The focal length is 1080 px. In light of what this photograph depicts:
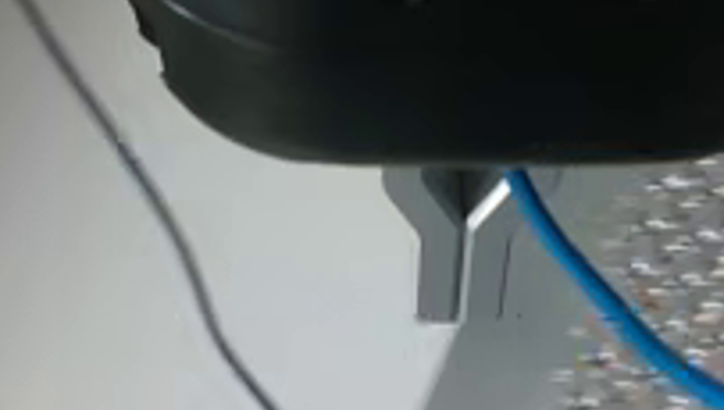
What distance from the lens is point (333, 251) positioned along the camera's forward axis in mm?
1335

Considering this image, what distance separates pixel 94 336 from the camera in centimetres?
140.7

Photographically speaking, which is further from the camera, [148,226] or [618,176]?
[148,226]

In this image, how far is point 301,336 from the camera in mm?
1289

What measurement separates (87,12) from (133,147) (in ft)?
1.050

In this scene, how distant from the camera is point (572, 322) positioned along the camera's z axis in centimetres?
42.0

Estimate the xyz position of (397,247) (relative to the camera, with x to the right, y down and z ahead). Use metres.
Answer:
(0.043, 0.052, 1.303)

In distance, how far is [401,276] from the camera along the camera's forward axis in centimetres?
128.0

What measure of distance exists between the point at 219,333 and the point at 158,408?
0.116 metres

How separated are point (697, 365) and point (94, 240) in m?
1.207

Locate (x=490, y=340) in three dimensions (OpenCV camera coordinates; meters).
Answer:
(0.051, 0.054, 0.429)

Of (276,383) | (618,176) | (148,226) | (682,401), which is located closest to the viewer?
(682,401)

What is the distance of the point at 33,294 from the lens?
148.6cm

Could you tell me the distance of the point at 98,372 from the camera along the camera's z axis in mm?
1376

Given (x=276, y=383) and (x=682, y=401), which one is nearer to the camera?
(x=682, y=401)

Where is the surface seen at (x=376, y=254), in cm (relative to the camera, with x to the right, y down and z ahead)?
(1.7, 6.1, 130.9)

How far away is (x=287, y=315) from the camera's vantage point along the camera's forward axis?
131.3cm

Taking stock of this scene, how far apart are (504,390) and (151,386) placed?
98.2cm

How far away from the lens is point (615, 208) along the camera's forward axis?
0.440 meters

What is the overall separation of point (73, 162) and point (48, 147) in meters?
0.062

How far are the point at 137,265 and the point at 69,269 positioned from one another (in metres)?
0.109

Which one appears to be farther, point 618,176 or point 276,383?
point 276,383

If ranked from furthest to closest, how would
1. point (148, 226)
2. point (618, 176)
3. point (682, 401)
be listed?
point (148, 226)
point (618, 176)
point (682, 401)
